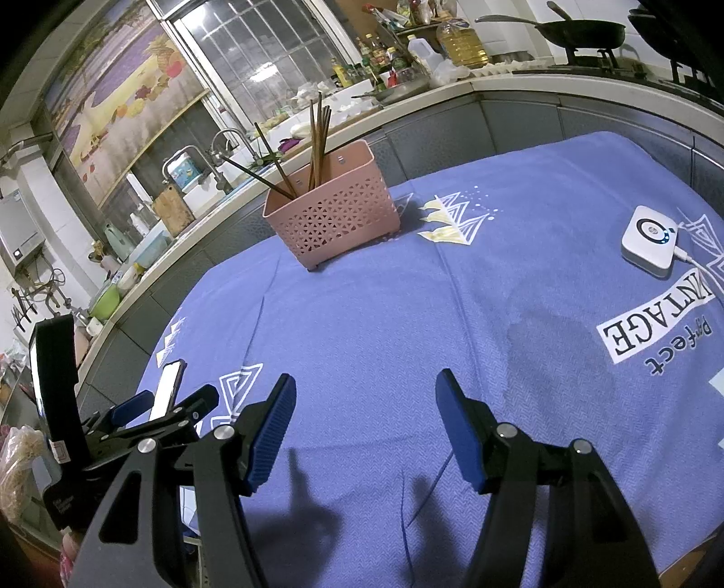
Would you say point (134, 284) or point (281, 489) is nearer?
point (281, 489)

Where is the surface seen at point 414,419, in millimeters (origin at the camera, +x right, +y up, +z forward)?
(37, -81, 191)

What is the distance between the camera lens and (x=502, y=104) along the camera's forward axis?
60.5cm

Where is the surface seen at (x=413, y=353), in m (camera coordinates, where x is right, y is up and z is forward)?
(0.041, -0.037, 0.229)

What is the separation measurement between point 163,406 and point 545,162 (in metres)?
0.730

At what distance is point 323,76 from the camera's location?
102.9 cm

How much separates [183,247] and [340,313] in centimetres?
88.9

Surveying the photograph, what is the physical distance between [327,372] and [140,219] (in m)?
1.764

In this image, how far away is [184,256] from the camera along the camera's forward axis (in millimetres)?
886

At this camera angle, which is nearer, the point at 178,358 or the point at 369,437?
the point at 369,437

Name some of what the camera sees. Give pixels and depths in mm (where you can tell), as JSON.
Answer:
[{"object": "chopsticks", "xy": [316, 144], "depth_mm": 340}, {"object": "cable", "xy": [682, 255]}]

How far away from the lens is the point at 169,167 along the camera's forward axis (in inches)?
40.80

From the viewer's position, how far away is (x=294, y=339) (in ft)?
1.024

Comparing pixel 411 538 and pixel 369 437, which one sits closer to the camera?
pixel 411 538

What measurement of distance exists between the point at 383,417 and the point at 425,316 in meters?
0.097

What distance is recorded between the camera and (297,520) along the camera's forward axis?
169 millimetres

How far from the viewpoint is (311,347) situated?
291 mm

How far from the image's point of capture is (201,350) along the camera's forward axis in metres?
0.407
